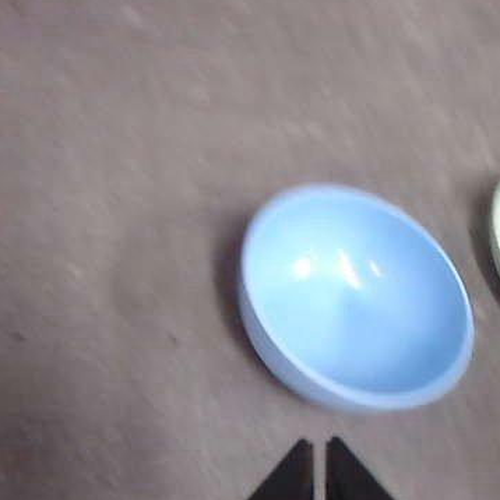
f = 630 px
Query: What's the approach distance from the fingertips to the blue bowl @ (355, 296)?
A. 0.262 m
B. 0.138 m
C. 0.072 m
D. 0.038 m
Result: A
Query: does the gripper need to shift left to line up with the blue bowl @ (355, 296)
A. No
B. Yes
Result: A
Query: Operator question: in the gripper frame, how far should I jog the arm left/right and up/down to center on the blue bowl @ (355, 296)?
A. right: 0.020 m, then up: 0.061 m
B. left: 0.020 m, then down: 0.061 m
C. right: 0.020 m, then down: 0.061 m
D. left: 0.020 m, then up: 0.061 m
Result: C
